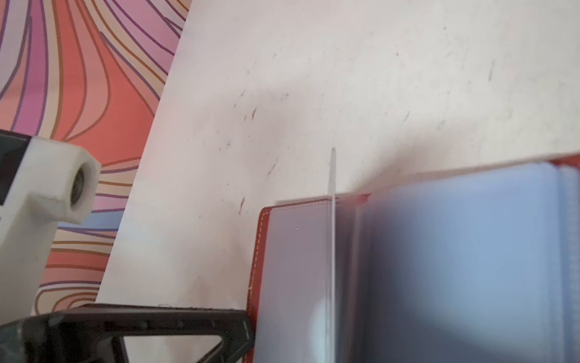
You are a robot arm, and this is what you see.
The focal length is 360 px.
1. I'd like the distance from the camera to the holder near 475,322.
9.3 cm
2. What distance separates pixel 350,309 from the camera?
12.7 cm
3. From where this photo was taken, how far away is pixel 500,178?
9.7 cm
4. Guess how far pixel 399,360 is from the lens.
10.9 cm
5. So is pixel 454,89 further from the camera than 8 cm, would you say? Reply YES or NO.
YES
6. does pixel 204,213 sit further than 60 cm away from the lens
Reply YES or NO.
NO
7. I'd like the distance from the camera to pixel 187,191.
33.4 cm
8. What's the z-distance of pixel 79,64 from the camera?
53.0 cm
